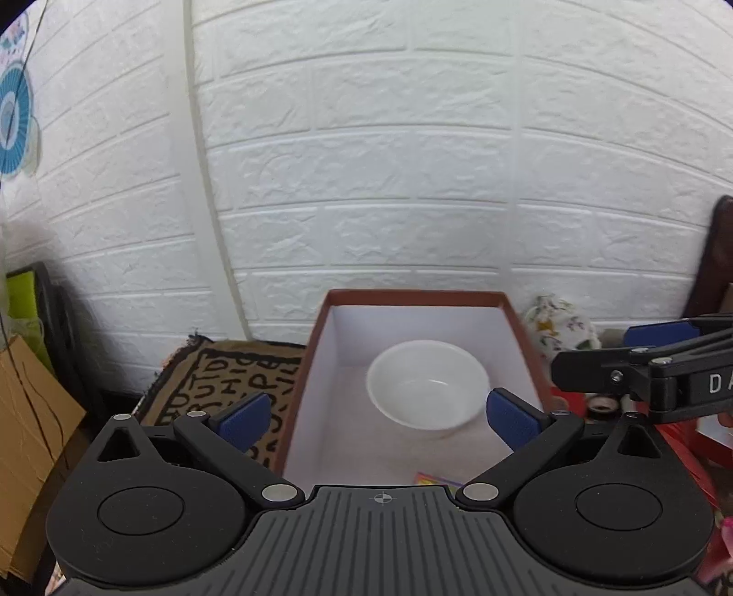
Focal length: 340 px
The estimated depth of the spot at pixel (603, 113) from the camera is 25 cm.
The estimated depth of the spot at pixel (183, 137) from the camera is 29 cm.
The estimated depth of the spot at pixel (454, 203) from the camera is 33 cm.
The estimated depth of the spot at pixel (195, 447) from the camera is 7 cm.
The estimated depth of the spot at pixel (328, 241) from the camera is 37 cm.
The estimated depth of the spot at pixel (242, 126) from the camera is 29 cm.
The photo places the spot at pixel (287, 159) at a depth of 31 cm.
